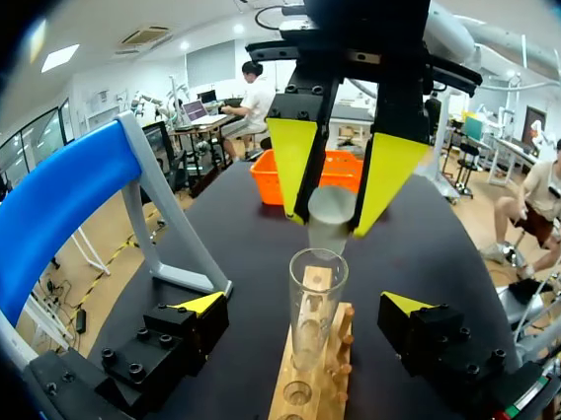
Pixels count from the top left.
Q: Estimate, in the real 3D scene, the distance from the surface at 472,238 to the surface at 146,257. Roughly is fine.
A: Approximately 2.2 meters.
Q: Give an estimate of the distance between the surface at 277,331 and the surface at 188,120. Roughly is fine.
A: Approximately 2.1 meters.
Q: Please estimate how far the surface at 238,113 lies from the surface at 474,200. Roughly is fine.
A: Approximately 3.0 meters.
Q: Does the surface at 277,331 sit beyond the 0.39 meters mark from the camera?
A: No.
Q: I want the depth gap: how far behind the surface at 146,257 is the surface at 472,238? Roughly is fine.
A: Approximately 1.0 meters.
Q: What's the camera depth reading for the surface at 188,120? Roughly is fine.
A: Approximately 1.8 meters.
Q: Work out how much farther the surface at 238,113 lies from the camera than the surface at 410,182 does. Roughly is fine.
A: Approximately 1.6 meters.
